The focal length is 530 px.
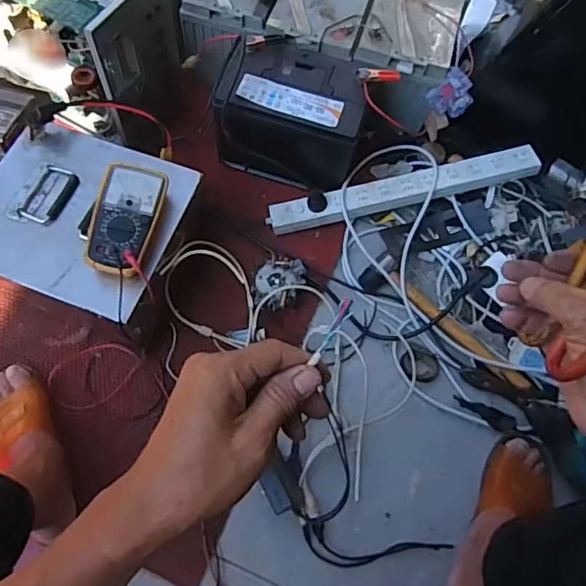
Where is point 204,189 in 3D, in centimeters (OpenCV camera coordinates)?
(-16.9, -20.0, 98.8)

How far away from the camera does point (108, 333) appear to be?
879 millimetres

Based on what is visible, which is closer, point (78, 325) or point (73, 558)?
point (73, 558)

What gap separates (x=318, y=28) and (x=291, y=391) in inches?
29.64

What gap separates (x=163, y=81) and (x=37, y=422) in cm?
62.2

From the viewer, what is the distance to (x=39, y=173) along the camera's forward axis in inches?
31.33

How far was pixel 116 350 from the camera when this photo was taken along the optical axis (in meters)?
0.870

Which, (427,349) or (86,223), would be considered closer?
(86,223)

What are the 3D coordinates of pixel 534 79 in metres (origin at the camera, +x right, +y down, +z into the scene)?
(0.476, -0.423, 1.022)

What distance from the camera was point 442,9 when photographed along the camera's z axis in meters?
0.932

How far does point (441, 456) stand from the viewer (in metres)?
0.882

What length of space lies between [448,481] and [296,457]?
0.234 meters

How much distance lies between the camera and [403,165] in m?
1.034

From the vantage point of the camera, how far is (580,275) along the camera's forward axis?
42.1 centimetres

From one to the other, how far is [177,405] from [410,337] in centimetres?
64.4

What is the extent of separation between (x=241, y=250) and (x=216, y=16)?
43.7 cm

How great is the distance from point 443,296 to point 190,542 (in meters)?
0.558

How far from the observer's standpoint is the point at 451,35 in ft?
3.004

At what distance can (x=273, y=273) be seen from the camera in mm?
921

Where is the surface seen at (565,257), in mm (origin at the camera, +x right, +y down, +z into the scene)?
(216, -31, 436)

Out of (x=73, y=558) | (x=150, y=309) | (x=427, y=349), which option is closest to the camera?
(x=73, y=558)

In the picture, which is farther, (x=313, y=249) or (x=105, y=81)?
(x=313, y=249)

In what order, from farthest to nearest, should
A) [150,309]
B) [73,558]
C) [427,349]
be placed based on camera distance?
[427,349] → [150,309] → [73,558]
